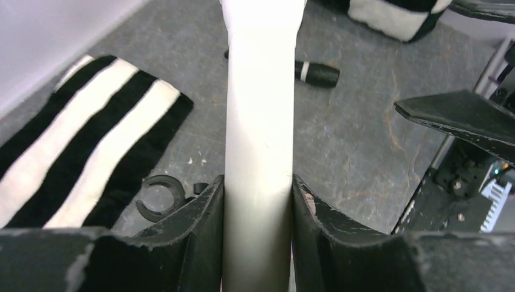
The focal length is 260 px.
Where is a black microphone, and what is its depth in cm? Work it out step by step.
Pixel: (317, 74)
Edges: (314, 86), (318, 63)
Size in pixels = √((318 − 314)² + (86 − 63)²) = 23 px
Actual size ≈ 4.3 cm
Distance from the camera = focal length × actual size ÷ size in pixels = 260 × 4.3 ÷ 23 = 48.6 cm
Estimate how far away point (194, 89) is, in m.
0.529
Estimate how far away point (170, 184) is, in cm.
45.8
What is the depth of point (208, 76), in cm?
54.0
